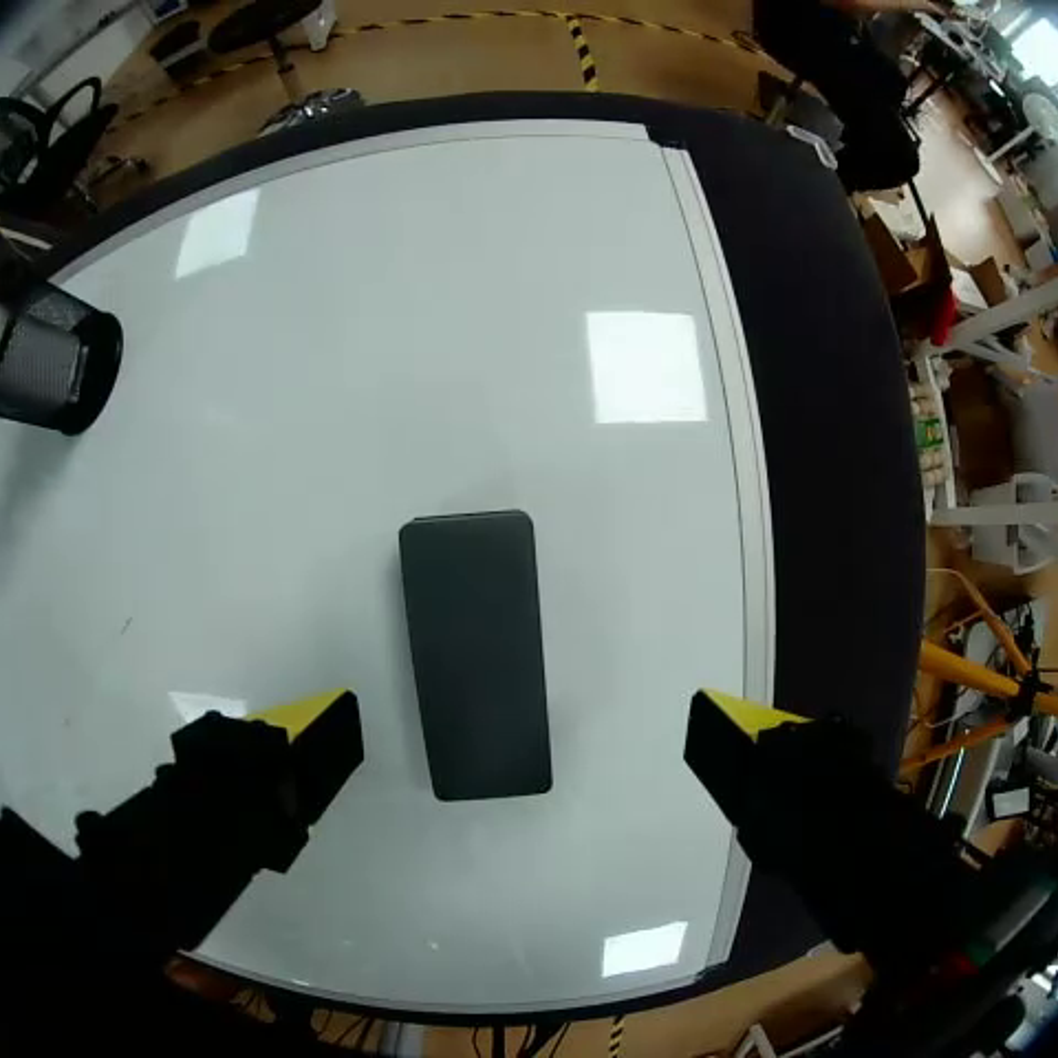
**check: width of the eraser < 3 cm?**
No

